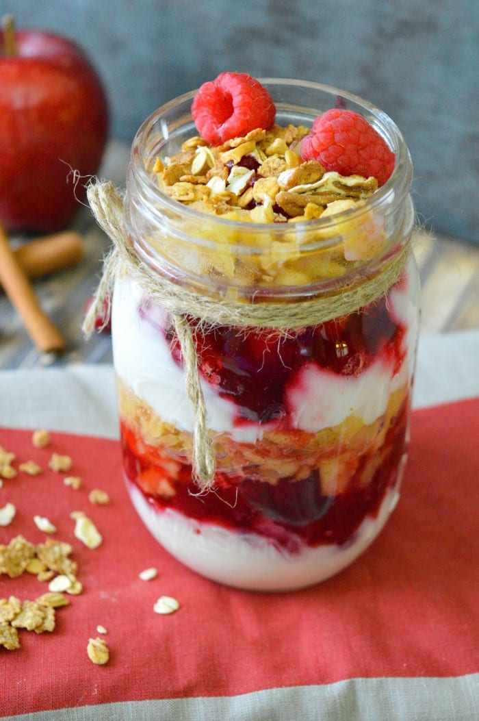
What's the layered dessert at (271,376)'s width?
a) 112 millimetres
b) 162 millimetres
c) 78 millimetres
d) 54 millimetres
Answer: c) 78 millimetres
